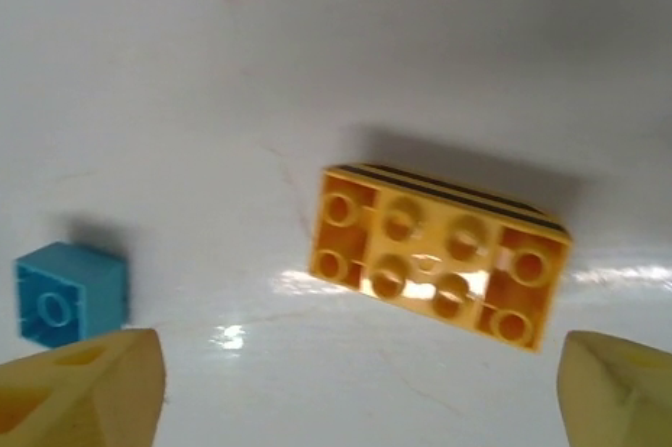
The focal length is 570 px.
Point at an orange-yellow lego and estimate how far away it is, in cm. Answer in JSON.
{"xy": [455, 253], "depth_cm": 13.8}
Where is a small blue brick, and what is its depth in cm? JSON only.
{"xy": [73, 287], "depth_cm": 19.5}
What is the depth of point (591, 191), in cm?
14.2
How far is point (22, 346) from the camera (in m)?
0.24
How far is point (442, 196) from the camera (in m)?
0.14
